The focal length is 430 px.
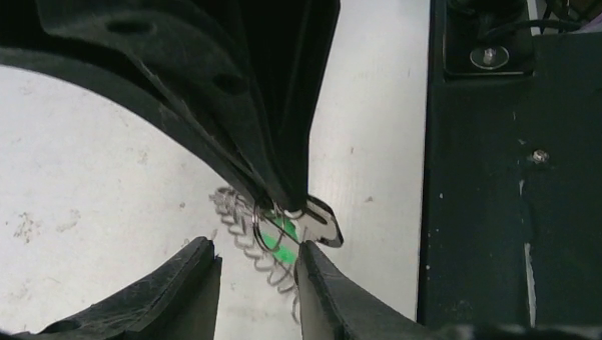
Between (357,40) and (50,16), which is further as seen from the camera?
(357,40)

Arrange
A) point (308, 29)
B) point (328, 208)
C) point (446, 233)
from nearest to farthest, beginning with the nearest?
point (308, 29) → point (328, 208) → point (446, 233)

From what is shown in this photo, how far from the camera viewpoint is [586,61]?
0.371 m

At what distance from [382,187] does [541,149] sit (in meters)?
0.118

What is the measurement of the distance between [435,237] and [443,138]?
88 mm

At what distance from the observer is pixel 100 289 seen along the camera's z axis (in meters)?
0.331

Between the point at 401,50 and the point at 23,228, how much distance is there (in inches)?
15.44

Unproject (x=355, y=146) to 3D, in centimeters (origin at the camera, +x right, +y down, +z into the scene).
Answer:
(4.4, -1.9, 36.6)

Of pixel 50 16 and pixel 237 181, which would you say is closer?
pixel 50 16

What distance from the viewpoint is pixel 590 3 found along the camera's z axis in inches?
16.25

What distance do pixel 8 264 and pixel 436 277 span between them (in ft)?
1.177

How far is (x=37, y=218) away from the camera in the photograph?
15.26 inches

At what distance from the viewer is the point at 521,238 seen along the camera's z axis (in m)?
0.295

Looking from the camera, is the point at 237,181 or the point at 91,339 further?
the point at 237,181

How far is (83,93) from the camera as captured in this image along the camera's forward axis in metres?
0.483

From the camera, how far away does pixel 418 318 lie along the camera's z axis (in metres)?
0.278

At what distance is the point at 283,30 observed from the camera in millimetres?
128

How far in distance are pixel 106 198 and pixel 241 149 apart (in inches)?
12.04

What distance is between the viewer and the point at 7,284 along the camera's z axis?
349 mm

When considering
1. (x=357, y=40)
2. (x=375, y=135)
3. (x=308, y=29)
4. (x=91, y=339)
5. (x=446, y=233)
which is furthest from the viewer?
(x=357, y=40)

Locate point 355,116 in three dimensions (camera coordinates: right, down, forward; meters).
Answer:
(0.046, -0.046, 0.385)

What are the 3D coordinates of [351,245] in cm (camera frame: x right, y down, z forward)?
(3.6, 5.5, 31.4)

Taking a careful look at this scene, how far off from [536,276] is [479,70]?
7.21 inches
